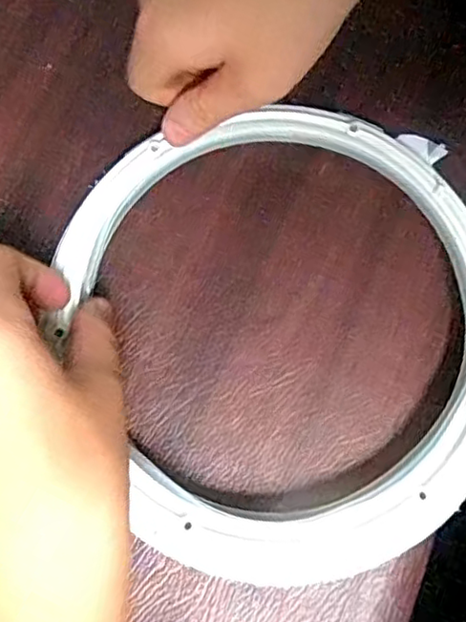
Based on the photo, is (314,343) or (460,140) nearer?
(314,343)

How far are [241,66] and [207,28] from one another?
18 mm

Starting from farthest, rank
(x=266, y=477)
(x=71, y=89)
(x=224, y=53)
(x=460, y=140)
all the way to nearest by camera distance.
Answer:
(x=460, y=140)
(x=71, y=89)
(x=266, y=477)
(x=224, y=53)

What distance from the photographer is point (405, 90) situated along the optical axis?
16.32 inches

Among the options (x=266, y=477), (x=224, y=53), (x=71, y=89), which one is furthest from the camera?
(x=71, y=89)

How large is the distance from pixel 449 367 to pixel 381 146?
10.2 centimetres

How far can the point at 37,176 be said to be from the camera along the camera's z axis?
0.962 feet

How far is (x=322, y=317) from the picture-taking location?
28.4 cm

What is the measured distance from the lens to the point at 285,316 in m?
0.284

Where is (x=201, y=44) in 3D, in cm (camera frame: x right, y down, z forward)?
(-1.1, -9.6, 21.9)

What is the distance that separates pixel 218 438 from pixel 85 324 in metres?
0.075

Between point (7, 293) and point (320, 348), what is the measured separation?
137 mm

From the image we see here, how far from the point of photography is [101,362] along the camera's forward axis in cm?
22.5

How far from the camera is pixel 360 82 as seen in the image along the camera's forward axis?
41.7 centimetres

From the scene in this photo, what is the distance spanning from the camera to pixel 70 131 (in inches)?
11.68

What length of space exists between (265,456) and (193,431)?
32 millimetres

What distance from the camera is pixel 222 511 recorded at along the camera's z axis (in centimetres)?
25.2

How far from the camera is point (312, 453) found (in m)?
0.273

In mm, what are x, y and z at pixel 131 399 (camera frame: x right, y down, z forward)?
(-43, 37, 273)

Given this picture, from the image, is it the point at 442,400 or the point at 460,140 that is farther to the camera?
the point at 460,140

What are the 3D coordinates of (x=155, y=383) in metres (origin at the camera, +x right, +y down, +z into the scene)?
(-0.033, 0.030, 0.276)

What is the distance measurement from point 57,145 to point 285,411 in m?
0.162
